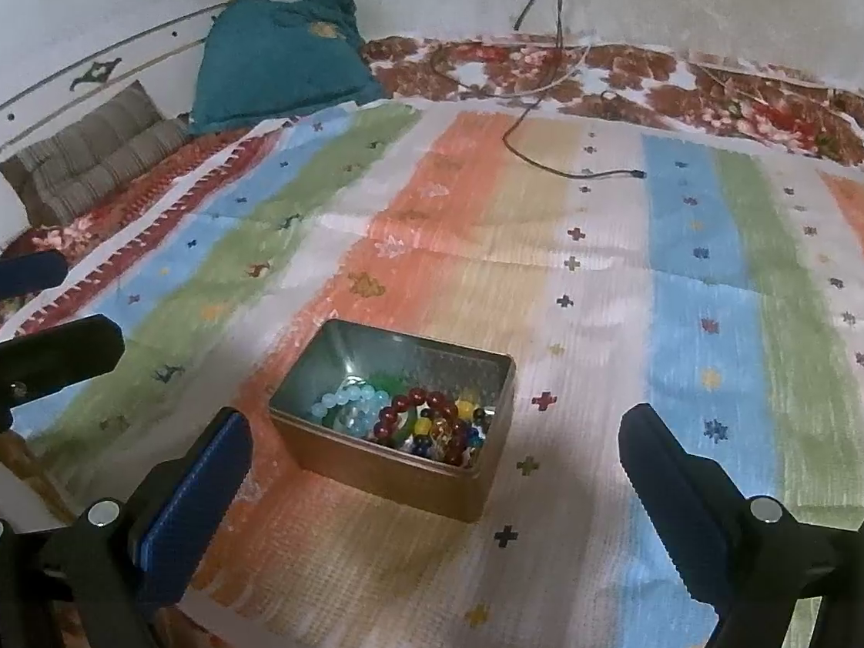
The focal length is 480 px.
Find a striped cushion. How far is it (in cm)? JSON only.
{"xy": [61, 177], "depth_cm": 64.8}
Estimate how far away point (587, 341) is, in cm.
38.8
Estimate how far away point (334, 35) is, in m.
1.03
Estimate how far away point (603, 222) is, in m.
0.52
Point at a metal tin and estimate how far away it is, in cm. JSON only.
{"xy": [343, 351], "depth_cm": 35.8}
